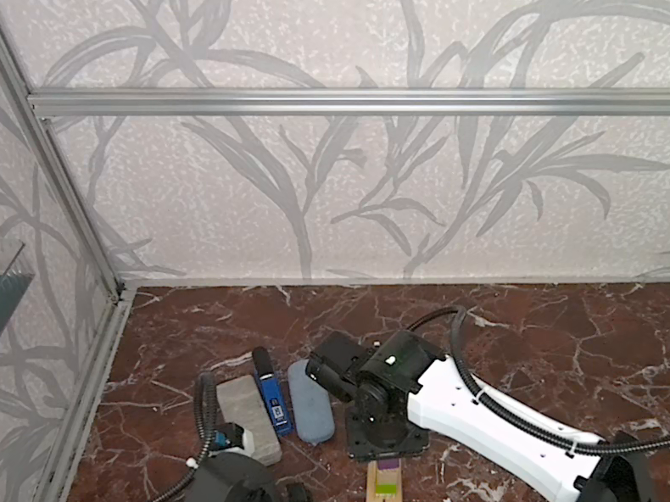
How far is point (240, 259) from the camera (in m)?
1.25
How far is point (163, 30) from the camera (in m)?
0.90
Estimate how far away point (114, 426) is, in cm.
103.5
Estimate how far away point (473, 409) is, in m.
0.58
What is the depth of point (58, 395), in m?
1.10
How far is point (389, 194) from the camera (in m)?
1.14
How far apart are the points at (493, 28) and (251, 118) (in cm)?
40.1
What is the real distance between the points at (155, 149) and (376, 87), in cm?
38.8
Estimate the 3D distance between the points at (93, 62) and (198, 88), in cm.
15.3
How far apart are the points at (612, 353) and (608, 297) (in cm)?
14.1
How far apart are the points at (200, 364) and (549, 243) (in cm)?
70.2
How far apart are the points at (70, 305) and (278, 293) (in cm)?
37.8
